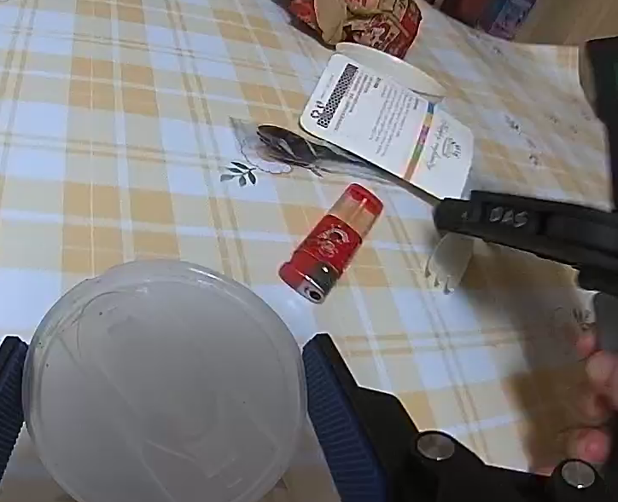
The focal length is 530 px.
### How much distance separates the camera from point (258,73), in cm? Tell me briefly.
Point (258,73) lies at roughly 33.2 cm from the camera.

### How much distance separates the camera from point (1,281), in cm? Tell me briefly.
Point (1,281) lies at roughly 16.6 cm from the camera.

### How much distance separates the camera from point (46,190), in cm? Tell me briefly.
Point (46,190) lies at roughly 20.0 cm from the camera.

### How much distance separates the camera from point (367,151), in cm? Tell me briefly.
Point (367,151) lies at roughly 30.8 cm from the camera.

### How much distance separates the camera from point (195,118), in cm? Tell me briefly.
Point (195,118) lies at roughly 27.5 cm from the camera.

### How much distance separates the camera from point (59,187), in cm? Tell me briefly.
Point (59,187) lies at roughly 20.4 cm from the camera.

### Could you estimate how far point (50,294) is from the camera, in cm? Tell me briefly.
Relative to the camera, point (50,294) sits at a depth of 17.3 cm.

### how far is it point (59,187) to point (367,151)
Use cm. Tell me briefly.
The straight-line distance between point (59,187) and point (367,151) is 17.8 cm.

